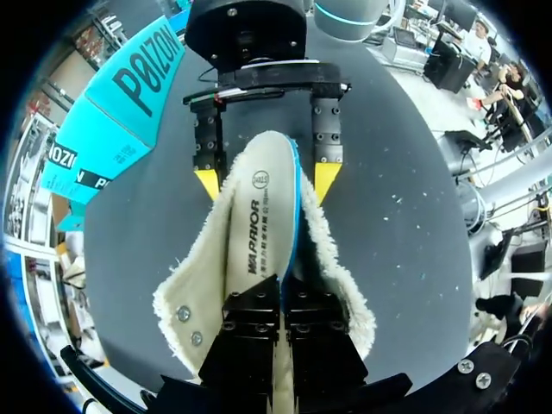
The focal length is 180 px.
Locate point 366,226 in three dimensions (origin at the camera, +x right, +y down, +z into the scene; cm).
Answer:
(7.8, 1.3, 15.4)

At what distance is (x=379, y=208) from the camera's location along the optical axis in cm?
15.6

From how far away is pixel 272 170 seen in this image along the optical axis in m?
0.118

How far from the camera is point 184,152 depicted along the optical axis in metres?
0.203

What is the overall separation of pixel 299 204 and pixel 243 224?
3.8 cm

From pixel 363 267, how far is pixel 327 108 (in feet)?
0.444

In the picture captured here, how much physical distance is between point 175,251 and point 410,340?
276 mm

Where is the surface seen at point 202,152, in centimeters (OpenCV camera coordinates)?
(-6.3, -4.8, 13.1)

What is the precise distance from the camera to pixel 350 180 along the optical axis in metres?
0.165

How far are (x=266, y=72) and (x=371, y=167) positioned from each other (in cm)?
13.2

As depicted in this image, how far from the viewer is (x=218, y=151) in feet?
0.437

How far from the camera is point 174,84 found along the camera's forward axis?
0.832ft

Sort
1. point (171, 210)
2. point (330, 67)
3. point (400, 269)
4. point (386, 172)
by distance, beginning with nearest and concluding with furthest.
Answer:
1. point (330, 67)
2. point (400, 269)
3. point (386, 172)
4. point (171, 210)

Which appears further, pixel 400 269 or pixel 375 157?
pixel 375 157

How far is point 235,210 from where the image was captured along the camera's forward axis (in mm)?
120

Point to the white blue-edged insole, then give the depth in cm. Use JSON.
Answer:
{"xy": [254, 234], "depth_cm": 11.3}

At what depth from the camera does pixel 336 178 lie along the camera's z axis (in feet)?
0.550

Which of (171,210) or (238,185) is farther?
(171,210)
